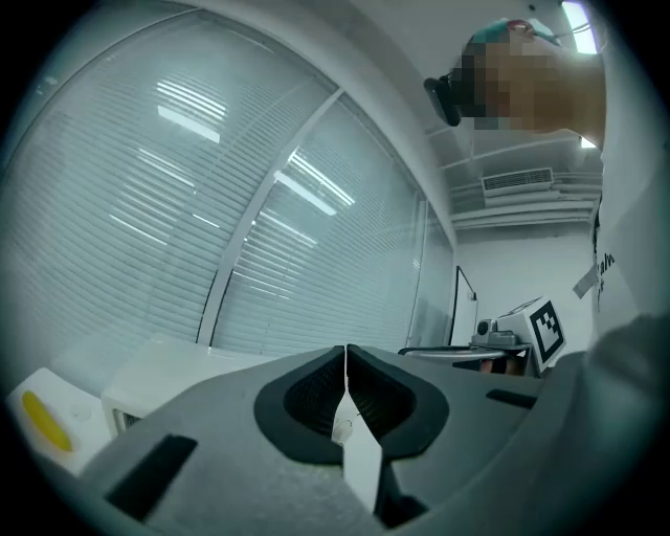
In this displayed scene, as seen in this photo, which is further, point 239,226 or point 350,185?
point 350,185

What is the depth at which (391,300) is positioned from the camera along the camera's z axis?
0.845 metres

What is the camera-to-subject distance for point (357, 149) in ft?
2.324

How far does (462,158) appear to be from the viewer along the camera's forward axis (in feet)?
5.250

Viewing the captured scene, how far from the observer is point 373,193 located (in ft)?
2.523

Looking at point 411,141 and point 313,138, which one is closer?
point 313,138

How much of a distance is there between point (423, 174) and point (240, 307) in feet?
5.654

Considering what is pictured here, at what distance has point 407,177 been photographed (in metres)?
1.075

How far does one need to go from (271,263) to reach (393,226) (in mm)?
710

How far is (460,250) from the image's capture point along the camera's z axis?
6.588 feet

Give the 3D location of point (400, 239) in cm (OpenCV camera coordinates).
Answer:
(37.9, -17.8, 92.7)

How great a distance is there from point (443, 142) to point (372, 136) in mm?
1655

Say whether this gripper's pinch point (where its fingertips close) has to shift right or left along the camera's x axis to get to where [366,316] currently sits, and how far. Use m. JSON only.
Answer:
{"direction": "right", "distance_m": 0.123}

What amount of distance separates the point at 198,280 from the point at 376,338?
2.531 ft

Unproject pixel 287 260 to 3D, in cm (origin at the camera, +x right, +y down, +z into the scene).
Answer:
(-16.0, -2.5, 47.8)

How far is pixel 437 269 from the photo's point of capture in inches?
54.14

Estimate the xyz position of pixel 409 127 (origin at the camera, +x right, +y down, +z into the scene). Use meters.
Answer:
(0.714, -1.422, 1.194)

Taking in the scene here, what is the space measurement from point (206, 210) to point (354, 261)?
544 mm

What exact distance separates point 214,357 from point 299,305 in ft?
0.945

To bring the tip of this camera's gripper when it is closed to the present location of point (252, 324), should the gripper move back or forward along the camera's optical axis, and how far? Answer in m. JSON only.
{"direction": "forward", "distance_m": 0.292}

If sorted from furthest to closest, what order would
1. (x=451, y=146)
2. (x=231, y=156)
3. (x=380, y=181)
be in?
(x=451, y=146), (x=380, y=181), (x=231, y=156)

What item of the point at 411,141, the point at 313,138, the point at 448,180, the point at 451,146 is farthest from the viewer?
the point at 448,180

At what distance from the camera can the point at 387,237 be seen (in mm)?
838

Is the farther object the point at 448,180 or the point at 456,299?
the point at 448,180

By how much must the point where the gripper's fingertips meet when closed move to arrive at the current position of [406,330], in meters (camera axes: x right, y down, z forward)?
(0.445, 0.363, 0.860)

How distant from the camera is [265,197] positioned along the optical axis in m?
0.423

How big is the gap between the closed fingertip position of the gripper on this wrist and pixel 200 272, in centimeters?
41.1
